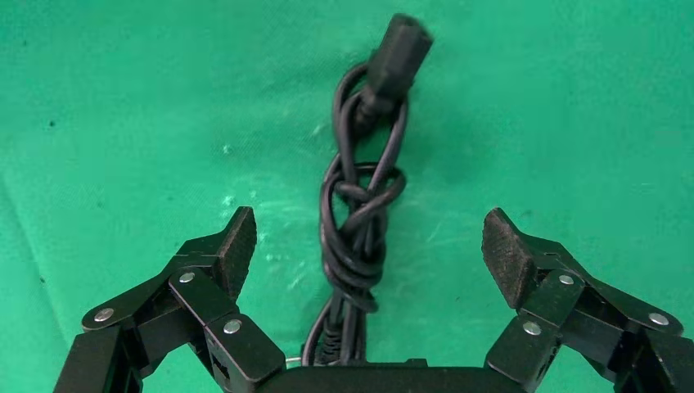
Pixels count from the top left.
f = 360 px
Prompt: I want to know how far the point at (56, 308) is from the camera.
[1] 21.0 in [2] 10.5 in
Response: 2

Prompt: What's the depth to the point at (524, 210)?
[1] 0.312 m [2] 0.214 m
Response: 2

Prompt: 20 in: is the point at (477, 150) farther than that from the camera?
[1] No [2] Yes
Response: 1

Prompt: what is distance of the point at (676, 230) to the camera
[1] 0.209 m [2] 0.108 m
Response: 1

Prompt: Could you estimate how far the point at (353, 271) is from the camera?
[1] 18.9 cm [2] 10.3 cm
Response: 1

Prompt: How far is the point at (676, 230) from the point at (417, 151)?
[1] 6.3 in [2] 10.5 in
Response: 1

